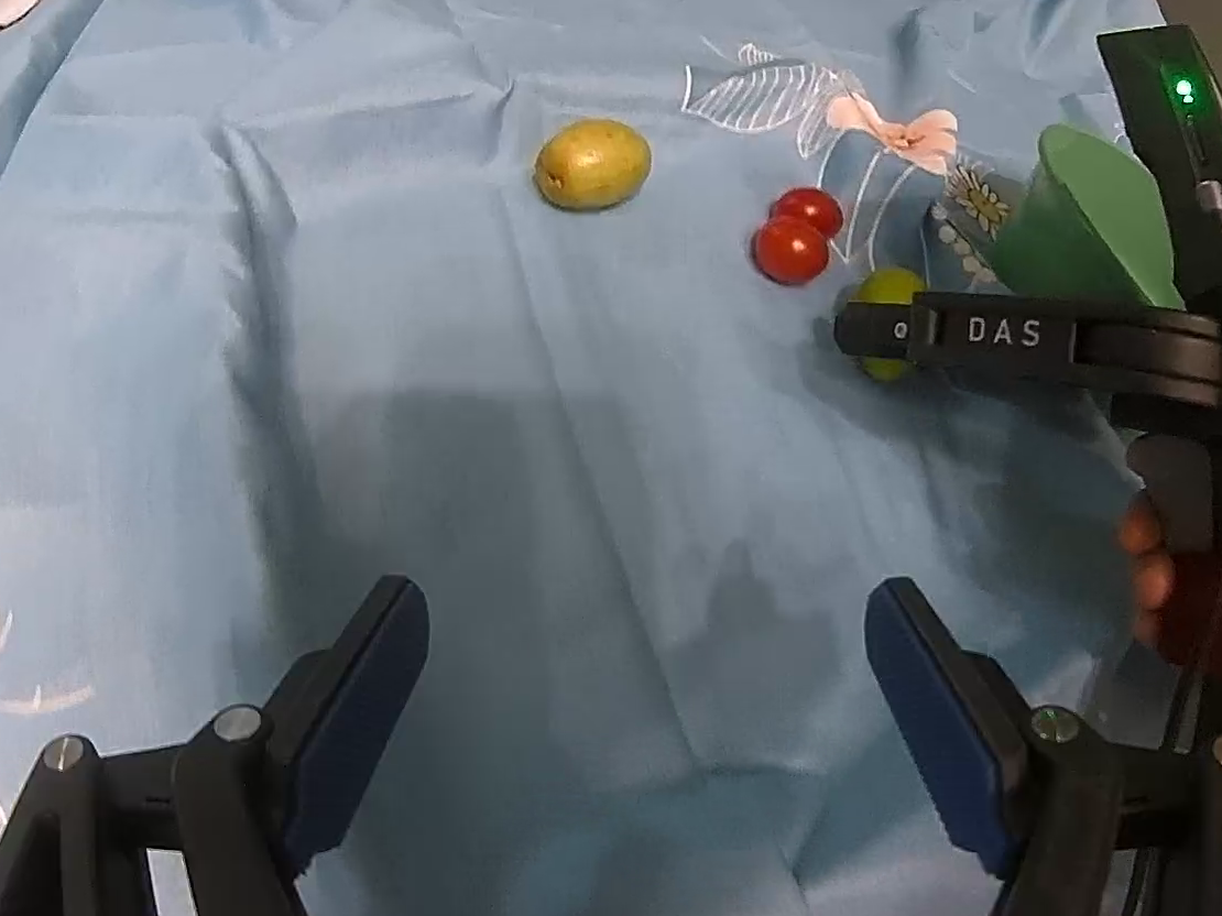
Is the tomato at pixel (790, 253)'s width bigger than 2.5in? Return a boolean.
False
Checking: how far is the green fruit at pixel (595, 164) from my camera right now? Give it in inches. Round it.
9
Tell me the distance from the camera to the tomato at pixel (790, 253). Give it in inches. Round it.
10
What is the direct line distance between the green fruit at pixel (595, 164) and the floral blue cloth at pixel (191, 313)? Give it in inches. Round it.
6
